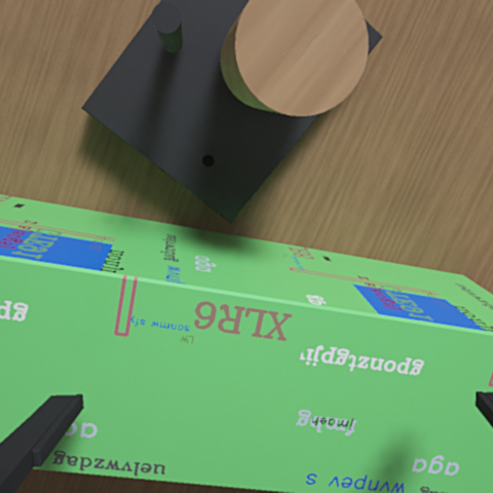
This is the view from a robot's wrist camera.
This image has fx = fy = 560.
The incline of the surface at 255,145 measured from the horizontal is 0°.
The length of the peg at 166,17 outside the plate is 6.5 cm.
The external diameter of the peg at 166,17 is 0.7 cm.
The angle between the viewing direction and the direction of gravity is 16°.
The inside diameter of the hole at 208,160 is 0.4 cm.
